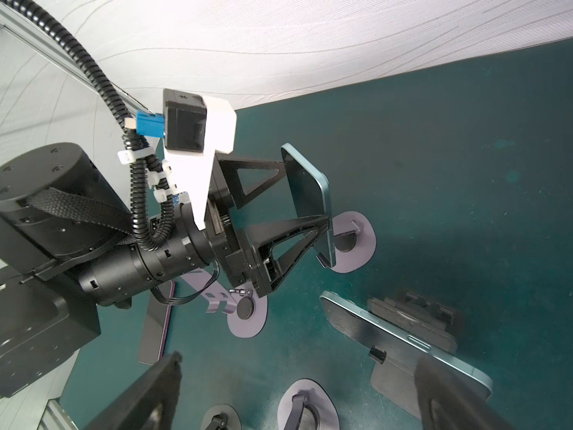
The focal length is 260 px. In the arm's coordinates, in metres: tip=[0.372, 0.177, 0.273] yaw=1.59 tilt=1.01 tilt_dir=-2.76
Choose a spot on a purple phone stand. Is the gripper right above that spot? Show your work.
Purple phone stand: pixel (352, 242)
Spot straight below the gripper: (394, 359)
Error right in the picture ~ -0.044 m
Error up in the picture ~ 0.140 m
Picture right, in the arm's axes = (cos(yaw), sin(yaw)) = (cos(1.59), sin(1.59)) = (-0.019, 1.000)
Picture up, in the arm's axes = (-sin(yaw), cos(yaw)) = (-1.000, -0.019)
Move = error right * picture right + error up * picture up = -0.044 * (-0.019, 1.000) + 0.140 * (-1.000, -0.019) = (-0.139, -0.047) m
Goal = tip + move = (0.372, 0.177) + (-0.139, -0.047) = (0.233, 0.130) m
Length of the move = sqrt((-0.139)**2 + (-0.047)**2) = 0.147 m
Lined up (within 0.02 m)? 0.147 >= 0.02, so no
